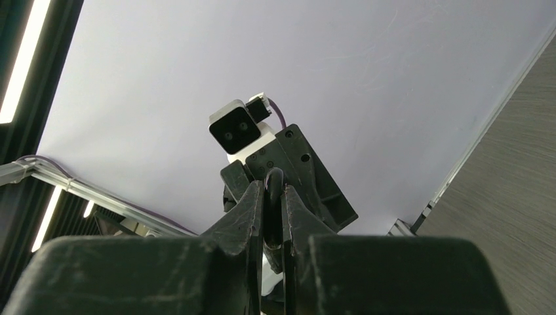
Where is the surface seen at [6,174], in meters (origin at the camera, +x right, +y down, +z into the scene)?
(-0.603, 0.036, 0.619)

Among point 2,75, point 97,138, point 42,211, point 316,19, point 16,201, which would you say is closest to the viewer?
point 316,19

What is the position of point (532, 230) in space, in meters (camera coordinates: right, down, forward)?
(0.404, 0.114, 0.447)

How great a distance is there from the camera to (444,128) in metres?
0.712

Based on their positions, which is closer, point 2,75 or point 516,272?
point 516,272

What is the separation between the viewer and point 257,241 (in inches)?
3.62

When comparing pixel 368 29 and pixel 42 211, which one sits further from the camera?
pixel 42 211

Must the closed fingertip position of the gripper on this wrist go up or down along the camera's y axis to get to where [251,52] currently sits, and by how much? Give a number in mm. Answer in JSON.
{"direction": "up", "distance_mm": 261}

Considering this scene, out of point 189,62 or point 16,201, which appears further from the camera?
point 16,201

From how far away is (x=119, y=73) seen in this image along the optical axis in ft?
2.139

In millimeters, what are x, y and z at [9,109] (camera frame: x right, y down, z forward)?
(-1126, -202, 1170)

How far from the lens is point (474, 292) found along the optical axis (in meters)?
0.031

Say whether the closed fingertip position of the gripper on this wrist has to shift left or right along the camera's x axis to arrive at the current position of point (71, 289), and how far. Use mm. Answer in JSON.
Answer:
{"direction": "left", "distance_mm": 20}

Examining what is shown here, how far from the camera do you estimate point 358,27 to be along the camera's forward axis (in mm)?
646

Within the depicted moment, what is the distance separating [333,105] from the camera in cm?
68.9

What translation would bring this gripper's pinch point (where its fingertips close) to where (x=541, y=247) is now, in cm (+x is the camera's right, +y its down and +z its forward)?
(40.0, 11.8, 27.7)

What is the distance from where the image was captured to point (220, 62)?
0.654 m

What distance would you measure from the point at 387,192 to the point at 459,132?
0.778 feet

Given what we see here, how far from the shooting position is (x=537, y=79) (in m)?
0.569

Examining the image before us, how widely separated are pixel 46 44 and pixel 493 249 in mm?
1754

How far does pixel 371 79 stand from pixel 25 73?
1402 millimetres

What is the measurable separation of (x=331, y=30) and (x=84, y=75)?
579 mm

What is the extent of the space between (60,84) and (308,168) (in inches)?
27.61

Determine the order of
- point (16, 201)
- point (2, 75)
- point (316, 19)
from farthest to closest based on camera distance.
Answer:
point (16, 201) > point (2, 75) > point (316, 19)

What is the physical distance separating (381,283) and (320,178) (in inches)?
8.64

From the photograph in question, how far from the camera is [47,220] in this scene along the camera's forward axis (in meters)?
2.945

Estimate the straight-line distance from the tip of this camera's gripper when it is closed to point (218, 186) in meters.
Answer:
0.604
